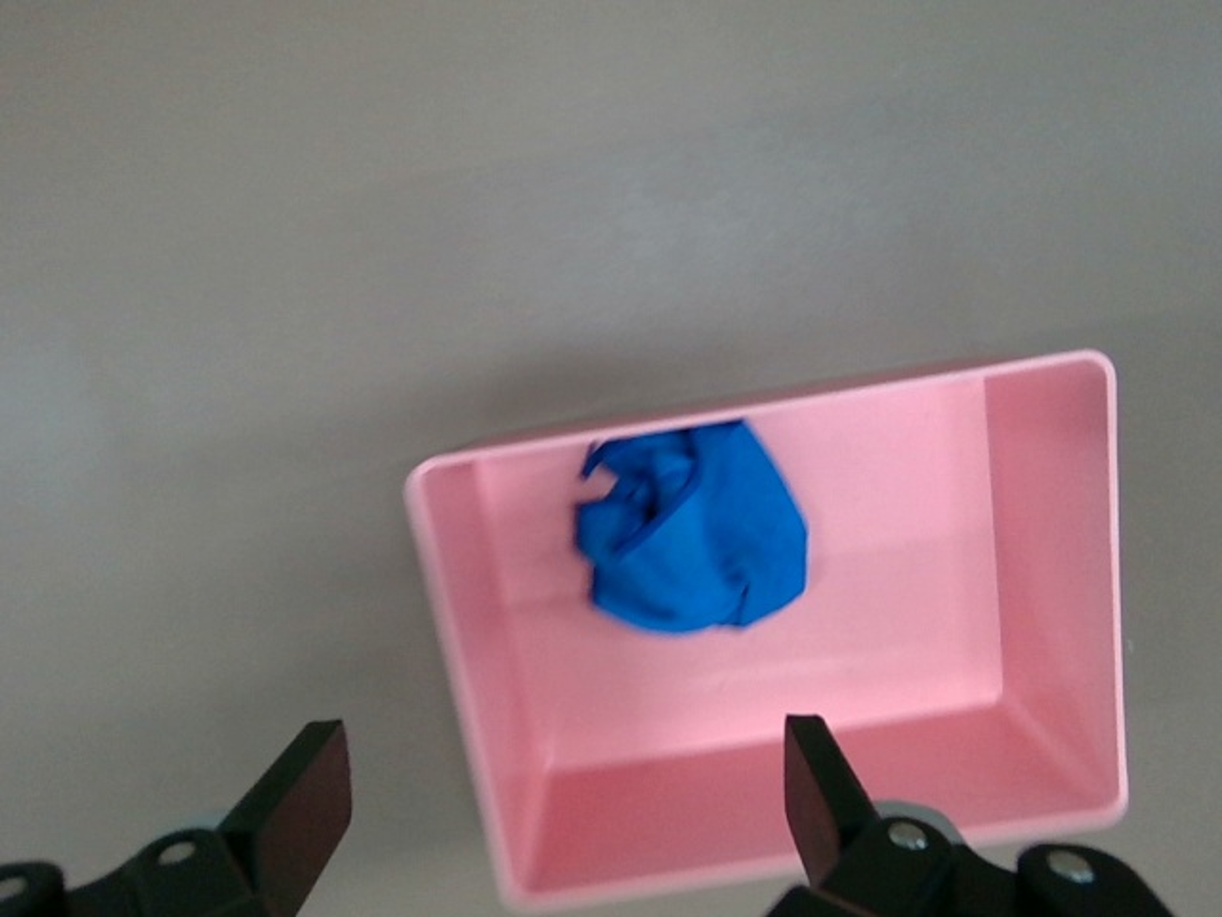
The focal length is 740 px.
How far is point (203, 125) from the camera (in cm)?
39.9
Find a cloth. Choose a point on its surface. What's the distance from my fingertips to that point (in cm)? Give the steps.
Where the fingertips would meet: at (566, 730), depth ≈ 16.4 cm
Cloth: at (694, 543), depth ≈ 38.8 cm
Ahead = object depth - fingertip depth = 38.8 - 16.4 = 22.4 cm
Right of the fingertips ≈ 5.2 cm
Down from the fingertips ≈ -1.7 cm
Straight-line distance = √(ahead² + right² + down²) = √(22.4² + 5.2² + (-1.7)²) = 23.1 cm
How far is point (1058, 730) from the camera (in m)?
0.414
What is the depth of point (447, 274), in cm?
41.6
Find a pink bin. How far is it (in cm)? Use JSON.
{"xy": [951, 631], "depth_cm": 46.0}
